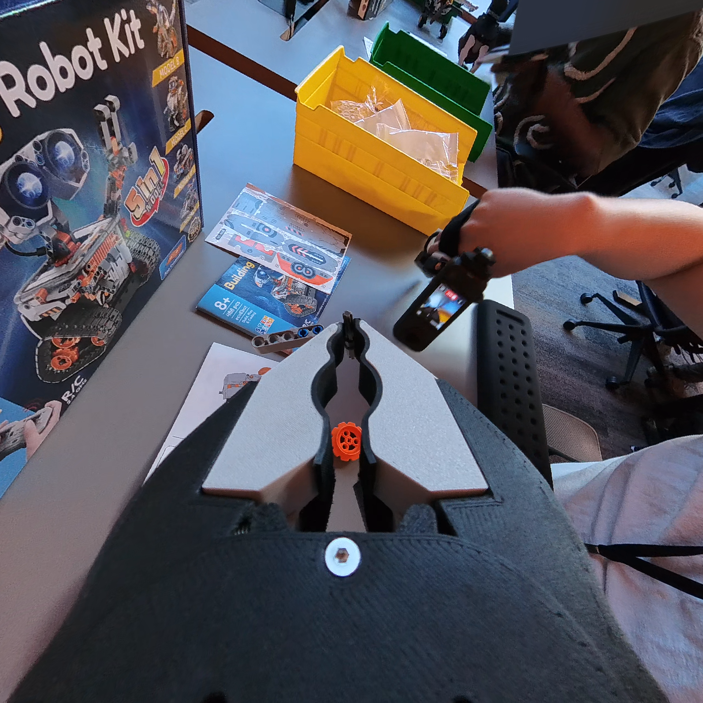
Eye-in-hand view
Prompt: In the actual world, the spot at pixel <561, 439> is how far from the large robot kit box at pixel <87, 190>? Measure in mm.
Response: Close to 734mm.

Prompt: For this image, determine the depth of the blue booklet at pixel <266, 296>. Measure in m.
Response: Looks like 0.359m.

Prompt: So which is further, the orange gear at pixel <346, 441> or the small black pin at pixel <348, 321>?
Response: That's the orange gear.

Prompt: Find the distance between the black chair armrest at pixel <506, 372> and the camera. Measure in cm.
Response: 42.1cm from the camera.

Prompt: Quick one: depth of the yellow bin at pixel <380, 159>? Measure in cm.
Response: Somewhere near 43.7cm.

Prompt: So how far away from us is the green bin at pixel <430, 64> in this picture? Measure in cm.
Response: Its depth is about 68.9cm.

